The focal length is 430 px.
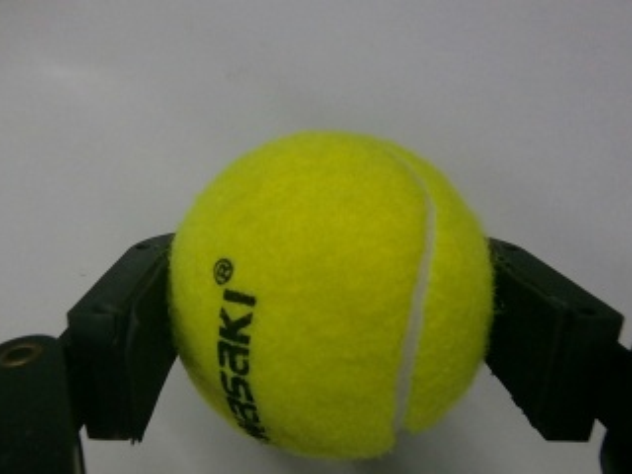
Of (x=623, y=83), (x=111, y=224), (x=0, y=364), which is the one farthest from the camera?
(x=623, y=83)

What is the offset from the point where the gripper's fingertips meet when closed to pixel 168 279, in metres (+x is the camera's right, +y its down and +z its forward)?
(-0.029, 0.002, -0.031)

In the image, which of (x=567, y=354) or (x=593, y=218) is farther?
(x=593, y=218)

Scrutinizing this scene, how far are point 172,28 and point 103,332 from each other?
6.38 inches

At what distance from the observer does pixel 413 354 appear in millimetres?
68

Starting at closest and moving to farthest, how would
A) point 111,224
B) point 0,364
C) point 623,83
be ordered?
point 0,364 → point 111,224 → point 623,83

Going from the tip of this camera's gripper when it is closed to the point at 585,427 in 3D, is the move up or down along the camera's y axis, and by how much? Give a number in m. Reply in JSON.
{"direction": "down", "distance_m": 0.026}

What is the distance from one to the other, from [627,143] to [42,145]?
0.22 metres

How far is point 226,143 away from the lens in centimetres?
16.3

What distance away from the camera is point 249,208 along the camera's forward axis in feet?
0.23

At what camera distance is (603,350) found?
0.232 feet

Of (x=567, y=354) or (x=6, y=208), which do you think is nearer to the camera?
(x=567, y=354)

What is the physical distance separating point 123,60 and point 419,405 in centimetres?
17.7

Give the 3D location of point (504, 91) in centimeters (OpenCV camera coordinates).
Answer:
(7.4, -5.7, 17.4)

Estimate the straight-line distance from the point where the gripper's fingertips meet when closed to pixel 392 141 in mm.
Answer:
73

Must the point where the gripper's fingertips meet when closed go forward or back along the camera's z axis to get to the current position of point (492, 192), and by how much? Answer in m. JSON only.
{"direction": "forward", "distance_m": 0.046}

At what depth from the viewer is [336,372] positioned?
0.219 ft

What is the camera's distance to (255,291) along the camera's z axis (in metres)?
0.07

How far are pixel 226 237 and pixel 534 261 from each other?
6.1 cm

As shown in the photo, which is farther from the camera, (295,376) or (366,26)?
(366,26)

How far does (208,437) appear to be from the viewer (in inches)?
4.97

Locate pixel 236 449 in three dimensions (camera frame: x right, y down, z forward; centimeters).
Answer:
(-2.4, 6.3, 12.5)

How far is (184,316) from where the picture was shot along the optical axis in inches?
2.98

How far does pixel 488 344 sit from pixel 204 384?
0.183ft

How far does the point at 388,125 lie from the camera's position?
16.7 centimetres

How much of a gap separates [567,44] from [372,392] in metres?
0.18

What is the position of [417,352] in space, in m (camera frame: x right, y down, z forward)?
(0.016, 0.018, 0.068)
